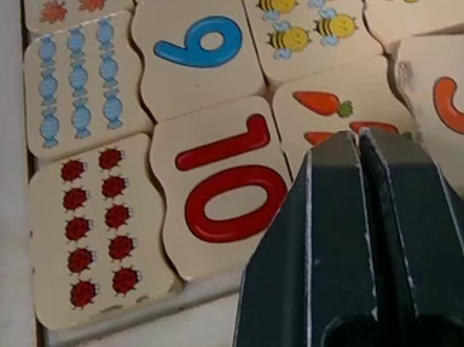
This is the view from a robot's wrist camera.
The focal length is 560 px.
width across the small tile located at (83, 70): 1 inch
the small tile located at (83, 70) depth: 5 inches
